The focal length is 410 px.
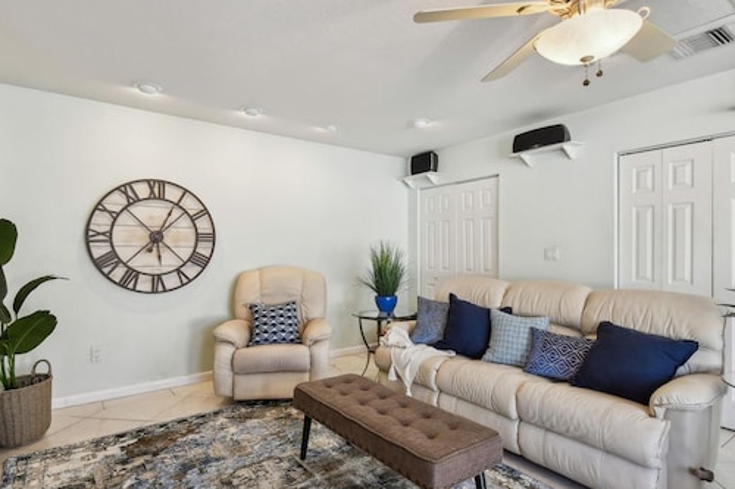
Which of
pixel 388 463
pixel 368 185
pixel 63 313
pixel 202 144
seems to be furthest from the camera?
pixel 368 185

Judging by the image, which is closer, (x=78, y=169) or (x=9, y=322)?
(x=9, y=322)

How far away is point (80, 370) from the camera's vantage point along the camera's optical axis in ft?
10.7

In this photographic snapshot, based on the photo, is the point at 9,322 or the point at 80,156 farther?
the point at 80,156

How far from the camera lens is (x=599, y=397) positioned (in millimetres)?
2084

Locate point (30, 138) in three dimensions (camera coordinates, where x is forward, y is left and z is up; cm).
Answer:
(311, 253, 79)

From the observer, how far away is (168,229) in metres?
3.64

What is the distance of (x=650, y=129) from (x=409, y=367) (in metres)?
2.53

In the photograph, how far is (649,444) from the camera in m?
1.80

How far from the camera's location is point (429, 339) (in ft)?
10.6

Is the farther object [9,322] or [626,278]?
[626,278]

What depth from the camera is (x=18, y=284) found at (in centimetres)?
307

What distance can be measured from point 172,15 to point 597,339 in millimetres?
2899

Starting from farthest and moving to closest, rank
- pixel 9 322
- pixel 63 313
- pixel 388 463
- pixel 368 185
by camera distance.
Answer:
pixel 368 185 > pixel 63 313 > pixel 9 322 > pixel 388 463

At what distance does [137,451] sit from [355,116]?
297 centimetres

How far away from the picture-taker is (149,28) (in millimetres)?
2226

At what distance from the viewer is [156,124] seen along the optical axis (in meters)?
3.61

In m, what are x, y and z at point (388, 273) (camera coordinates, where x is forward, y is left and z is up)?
(4.30, -0.22, -0.31)

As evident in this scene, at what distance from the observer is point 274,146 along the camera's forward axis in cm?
428

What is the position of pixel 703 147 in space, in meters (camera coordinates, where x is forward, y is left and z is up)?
(2.87, -2.33, 0.67)

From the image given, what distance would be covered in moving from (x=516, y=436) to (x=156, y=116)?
3713mm

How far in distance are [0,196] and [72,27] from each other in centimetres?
157

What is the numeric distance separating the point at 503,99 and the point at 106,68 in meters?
2.82
